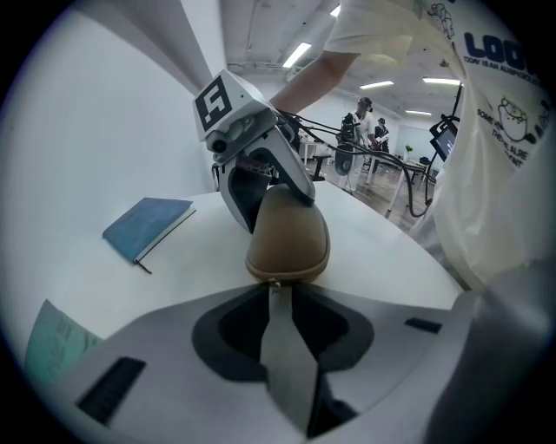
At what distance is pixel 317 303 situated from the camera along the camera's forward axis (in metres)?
0.076

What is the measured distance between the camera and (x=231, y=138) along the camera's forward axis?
0.139 m

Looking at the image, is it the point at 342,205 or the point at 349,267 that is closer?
the point at 349,267

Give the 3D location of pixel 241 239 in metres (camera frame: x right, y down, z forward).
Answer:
(-0.050, 0.026, 0.175)

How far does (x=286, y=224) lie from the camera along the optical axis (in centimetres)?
11.1

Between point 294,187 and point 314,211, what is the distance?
32mm

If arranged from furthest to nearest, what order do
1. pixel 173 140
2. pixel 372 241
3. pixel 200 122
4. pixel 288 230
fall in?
pixel 173 140
pixel 372 241
pixel 200 122
pixel 288 230

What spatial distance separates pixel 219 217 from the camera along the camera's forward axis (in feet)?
0.720

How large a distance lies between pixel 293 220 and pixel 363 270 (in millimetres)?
104

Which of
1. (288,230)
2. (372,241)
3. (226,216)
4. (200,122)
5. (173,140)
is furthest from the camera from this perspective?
(173,140)

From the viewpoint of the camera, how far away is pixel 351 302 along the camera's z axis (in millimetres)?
66

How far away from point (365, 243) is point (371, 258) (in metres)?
0.029

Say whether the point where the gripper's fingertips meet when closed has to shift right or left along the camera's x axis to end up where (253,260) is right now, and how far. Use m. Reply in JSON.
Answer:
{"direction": "left", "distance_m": 0.031}

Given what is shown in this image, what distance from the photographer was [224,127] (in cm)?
12.6

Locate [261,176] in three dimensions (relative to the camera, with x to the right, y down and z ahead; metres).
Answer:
(-0.027, -0.072, 0.204)

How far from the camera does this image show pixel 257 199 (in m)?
0.203

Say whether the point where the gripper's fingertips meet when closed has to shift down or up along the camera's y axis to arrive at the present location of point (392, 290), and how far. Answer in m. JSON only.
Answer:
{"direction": "down", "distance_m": 0.022}

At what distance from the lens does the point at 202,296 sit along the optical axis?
4.22 inches

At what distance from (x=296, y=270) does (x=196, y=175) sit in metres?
1.046

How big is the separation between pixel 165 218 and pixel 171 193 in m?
0.449

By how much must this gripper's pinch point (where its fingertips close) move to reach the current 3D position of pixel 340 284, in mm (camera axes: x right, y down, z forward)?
(56, 11, 10)

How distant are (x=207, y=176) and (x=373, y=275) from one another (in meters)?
1.355

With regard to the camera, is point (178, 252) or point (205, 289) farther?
point (178, 252)

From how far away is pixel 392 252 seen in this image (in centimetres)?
14.8

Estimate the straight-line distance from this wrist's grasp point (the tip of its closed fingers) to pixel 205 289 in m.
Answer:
0.083

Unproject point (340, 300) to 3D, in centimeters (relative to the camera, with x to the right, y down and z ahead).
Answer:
(3.9, 5.0, 7.0)

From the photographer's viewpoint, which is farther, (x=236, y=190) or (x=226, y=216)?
(x=226, y=216)
